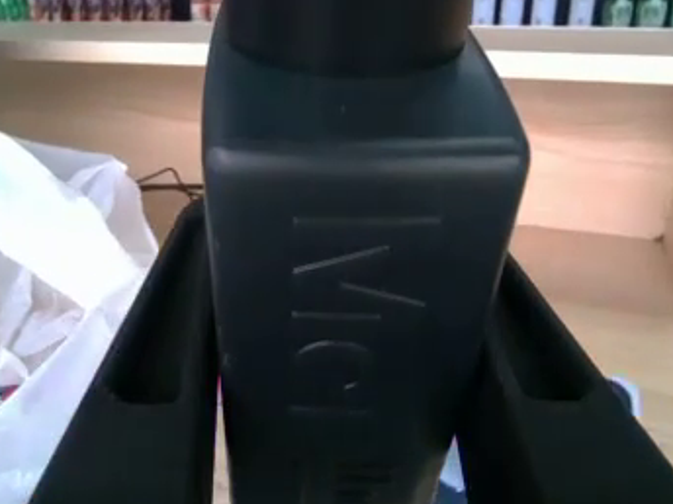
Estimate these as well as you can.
The scene depth at the dark bottle at (364,219) is 6.6 cm.
The spot at pixel (550,395) sits 8.7 cm from the camera.
Out of the spot at pixel (67,499) and the spot at pixel (12,153), the one further from the camera is the spot at pixel (12,153).
Looking through the camera, the spot at pixel (630,16) is about 165.2 cm away.
